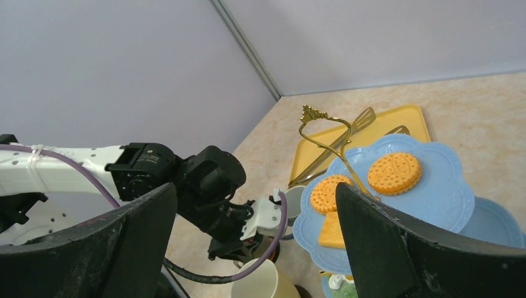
the round orange biscuit at (395, 171) lateral offset:
Right by 12 centimeters
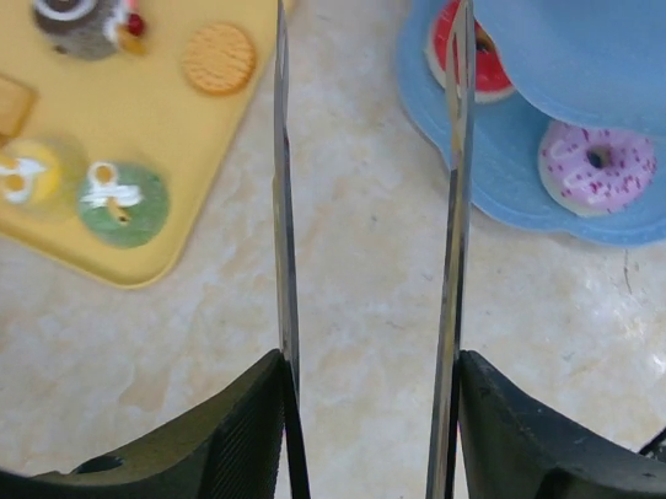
the pink donut at (596, 162) lateral offset:
Right by 14 centimeters
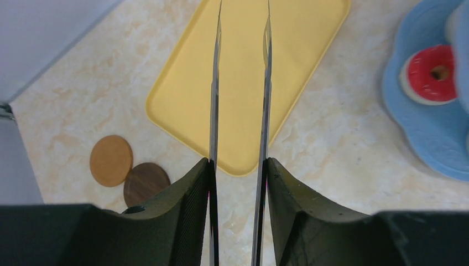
the yellow tray at (307, 20) lateral offset:
Right by 10 centimeters
